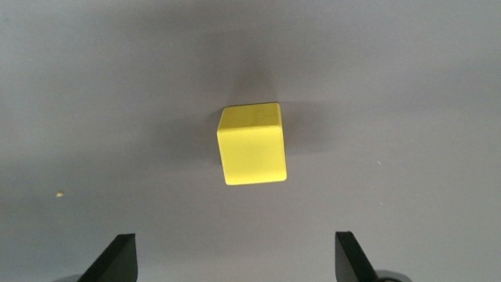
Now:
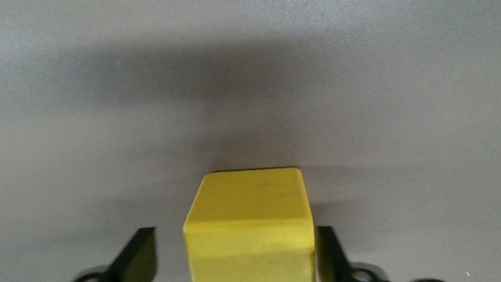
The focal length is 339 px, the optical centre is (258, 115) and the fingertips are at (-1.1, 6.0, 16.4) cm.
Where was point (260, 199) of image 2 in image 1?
[255, 118]
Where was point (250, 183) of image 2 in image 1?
[250, 111]
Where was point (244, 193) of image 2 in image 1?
[247, 116]
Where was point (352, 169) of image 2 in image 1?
[312, 103]
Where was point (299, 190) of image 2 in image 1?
[276, 113]
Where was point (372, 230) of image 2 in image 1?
[322, 138]
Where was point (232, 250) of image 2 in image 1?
[242, 143]
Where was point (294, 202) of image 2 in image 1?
[273, 118]
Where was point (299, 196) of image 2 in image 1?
[276, 116]
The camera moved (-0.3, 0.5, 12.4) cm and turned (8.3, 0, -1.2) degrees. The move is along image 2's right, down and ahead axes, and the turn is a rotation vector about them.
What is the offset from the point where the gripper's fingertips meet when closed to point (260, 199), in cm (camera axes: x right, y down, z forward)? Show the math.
In image 1: (255, 118)
Lens distortion: small
With the camera's turn undone = (255, 118) rotated by (-8.3, 0, 1.2) degrees = (254, 167)
Shift in y = 167 - 199 = -32 px
Pixels from centre = 167 - 115 = 52 px
Depth = (focal length * move down - pixels from centre * move ahead) / shift = (339 * 0.5 - 52 * 12.4) / (-32) = (169.5 - 644.8) / (-32) = -475.3 / (-32) = 14.9 cm
Right of the camera = (x - centre x) * depth / focal length = (260 - 258) * 14.9 / 339 = 0.1 cm
Down from the camera = (y - centre y) * depth / focal length = (199 - 115) * 14.9 / 339 = 3.7 cm
From the fingertips = (right, down, depth) - fingertips = (0.1, 3.7, 14.9) - (-1.1, 6.0, 16.4) = (1.2, -2.3, -1.5) cm
Between the fingers? no
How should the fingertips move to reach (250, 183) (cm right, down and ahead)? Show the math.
In image 1: (250, 111)
Lens distortion: small
With the camera's turn undone = (250, 111) rotated by (-8.3, 0, 1.2) degrees = (249, 160)
Shift in y = 160 - 183 = -23 px
Pixels from centre = 160 - 115 = 45 px
Depth = (focal length * move down - pixels from centre * move ahead) / shift = (339 * 0.5 - 45 * 12.4) / (-23) = (169.5 - 558) / (-23) = -388.5 / (-23) = 16.9 cm
Right of the camera = (x - centre x) * depth / focal length = (250 - 258) * 16.9 / 339 = -0.4 cm
Down from the camera = (y - centre y) * depth / focal length = (183 - 115) * 16.9 / 339 = 3.4 cm
From the fingertips = (right, down, depth) - fingertips = (-0.4, 3.4, 16.9) - (-1.1, 6.0, 16.4) = (0.7, -2.6, 0.5) cm
Between the fingers? no
